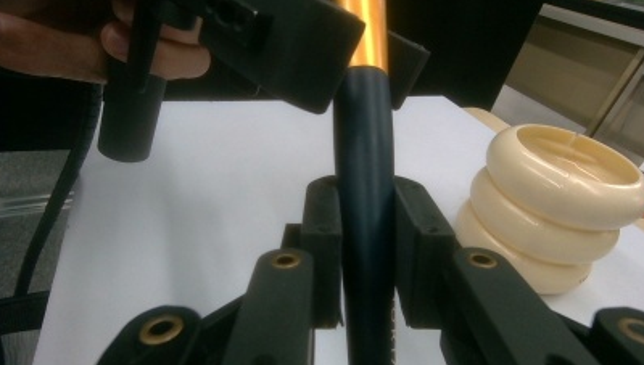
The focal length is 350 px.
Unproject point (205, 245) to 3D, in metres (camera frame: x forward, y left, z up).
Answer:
(0.254, 0.084, -0.045)

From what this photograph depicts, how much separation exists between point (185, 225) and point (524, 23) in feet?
4.078

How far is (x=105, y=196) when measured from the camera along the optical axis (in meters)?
0.279

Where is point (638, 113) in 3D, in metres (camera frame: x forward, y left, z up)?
(1.280, -1.192, 0.261)

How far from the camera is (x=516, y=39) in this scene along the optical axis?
3.702ft

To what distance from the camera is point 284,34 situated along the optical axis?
6.8 cm

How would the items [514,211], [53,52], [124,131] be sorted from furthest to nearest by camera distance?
[514,211]
[124,131]
[53,52]

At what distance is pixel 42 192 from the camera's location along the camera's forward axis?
47.38 inches

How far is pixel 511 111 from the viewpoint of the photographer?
1737 millimetres

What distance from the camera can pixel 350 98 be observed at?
0.084m

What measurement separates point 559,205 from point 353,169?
7.52 inches

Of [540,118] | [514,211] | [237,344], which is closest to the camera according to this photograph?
[237,344]

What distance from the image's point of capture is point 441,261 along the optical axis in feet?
0.227

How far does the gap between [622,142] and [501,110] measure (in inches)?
21.52

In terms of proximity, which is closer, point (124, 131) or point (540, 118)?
point (124, 131)

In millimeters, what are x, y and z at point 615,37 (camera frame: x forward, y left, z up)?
(1278, -1103, 544)

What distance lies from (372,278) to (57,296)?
21.5 cm

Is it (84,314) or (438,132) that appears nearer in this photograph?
(84,314)

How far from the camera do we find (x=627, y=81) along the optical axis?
128.4 centimetres

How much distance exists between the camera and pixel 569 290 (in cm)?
25.4

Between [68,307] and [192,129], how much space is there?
0.216m

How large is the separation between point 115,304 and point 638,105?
1726mm

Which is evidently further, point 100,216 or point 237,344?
point 100,216
